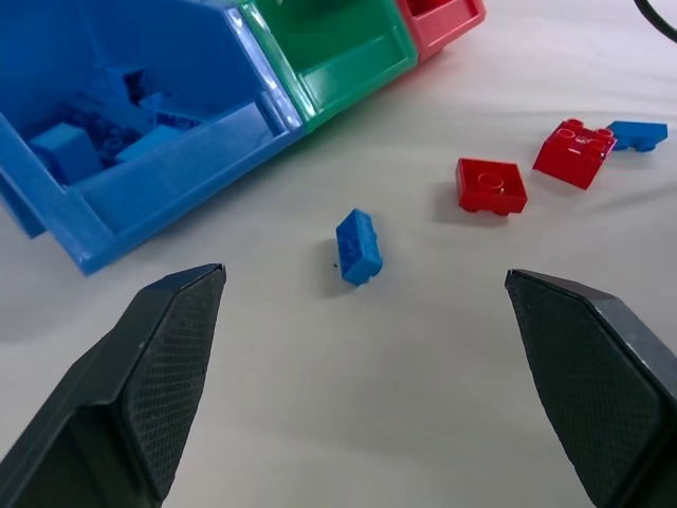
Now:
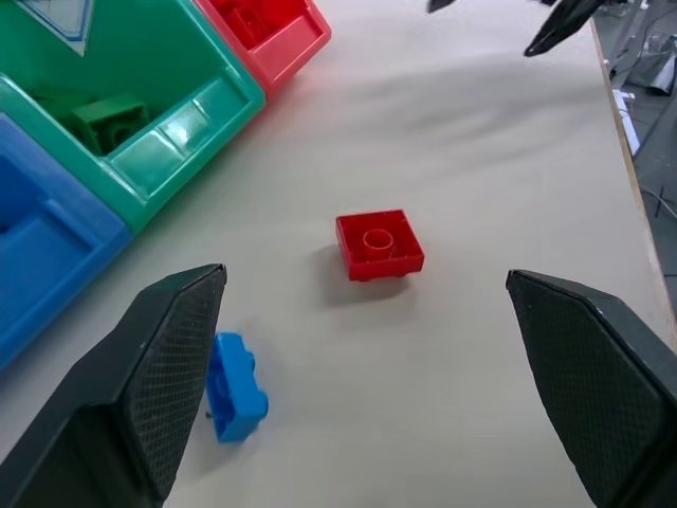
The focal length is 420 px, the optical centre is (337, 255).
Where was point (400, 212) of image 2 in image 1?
[514, 165]
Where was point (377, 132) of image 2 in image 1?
[508, 106]
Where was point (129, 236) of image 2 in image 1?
[303, 133]
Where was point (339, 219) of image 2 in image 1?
[461, 160]
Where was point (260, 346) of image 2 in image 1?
[383, 232]
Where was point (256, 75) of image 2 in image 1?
[416, 38]
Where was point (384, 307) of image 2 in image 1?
[484, 232]
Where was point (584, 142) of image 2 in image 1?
out of view
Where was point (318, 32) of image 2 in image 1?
[475, 12]
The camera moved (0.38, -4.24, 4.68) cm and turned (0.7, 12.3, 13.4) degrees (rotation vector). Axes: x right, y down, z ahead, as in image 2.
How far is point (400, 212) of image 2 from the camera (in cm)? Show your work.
Same point in image 1: (514, 165)
Lens distortion: small
Corrected for the turn = (514, 165) rotated by (-0.7, -12.3, -13.4) degrees = (393, 149)
Parallax in y = 149 - 212 = -63 px
Pixels from centre = 149 - 255 = -106 px
Depth = (focal length · move down - pixels from centre · move ahead) / parallax = (420 · (-4.24) - (-106) · 4.68) / (-63) = (-1780.8 - (-496.08)) / (-63) = -1284.72 / (-63) = 20.4 cm
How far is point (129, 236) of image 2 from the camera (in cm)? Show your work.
Same point in image 1: (303, 133)
Lens distortion: small
Corrected for the turn = (303, 133) rotated by (-0.7, -12.3, -13.4) degrees = (182, 155)
Parallax in y = 155 - 236 = -81 px
Pixels from centre = 155 - 255 = -100 px
Depth = (focal length · move down - pixels from centre · move ahead) / parallax = (420 · (-4.24) - (-100) · 4.68) / (-81) = (-1780.8 - (-468)) / (-81) = -1312.8 / (-81) = 16.2 cm
